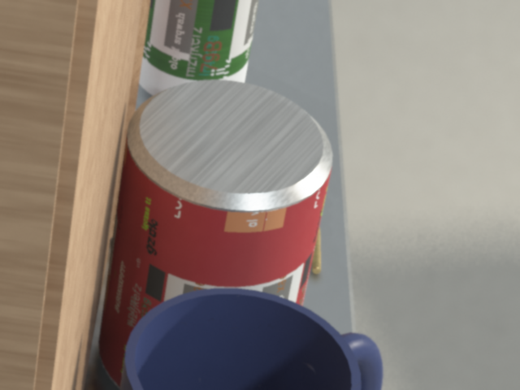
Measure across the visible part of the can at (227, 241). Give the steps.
Physical size ≈ 7.3 cm
Edges: (113, 226), (312, 253)
Size in the image = √((312 - 113)² + (253 - 226)²) = 201 px
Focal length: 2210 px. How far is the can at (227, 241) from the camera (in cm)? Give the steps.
Distance from the camera = focal length × physical size / size in the image = 2210 × 7.3 / 201 = 80.3 cm
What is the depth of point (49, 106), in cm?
46.5
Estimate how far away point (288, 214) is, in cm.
76.9
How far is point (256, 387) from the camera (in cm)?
73.6
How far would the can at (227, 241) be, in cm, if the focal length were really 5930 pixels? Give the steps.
Distance from the camera = focal length × physical size / size in the image = 5930 × 7.3 / 201 = 215.4 cm
